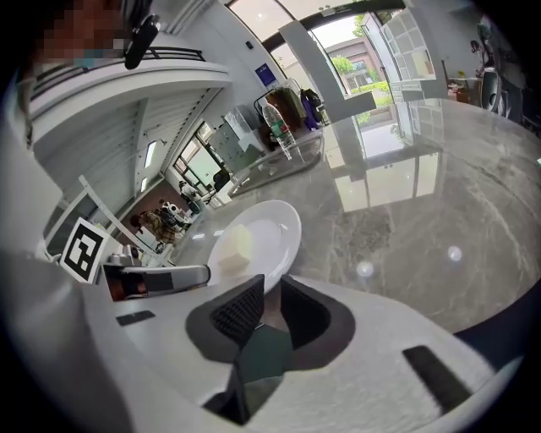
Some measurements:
Please determine whether the spot at (220, 98) is closer to the camera than the spot at (329, 259). Answer yes or no.
No.
What's the depth of the spot at (334, 153) in this frame? In feet, please.
0.9ft.
Guess how far the spot at (172, 245) is from the lens. In feet, please.
5.1ft.
Depth of the spot at (201, 111) from the viewer? In feet, please.
8.7ft.
Estimate how far the spot at (334, 153) lies from the spot at (220, 98) in the physical scene. In feet, please.
12.1ft.
Estimate the distance between the camera and the spot at (233, 134). In feet, please.
8.7ft.
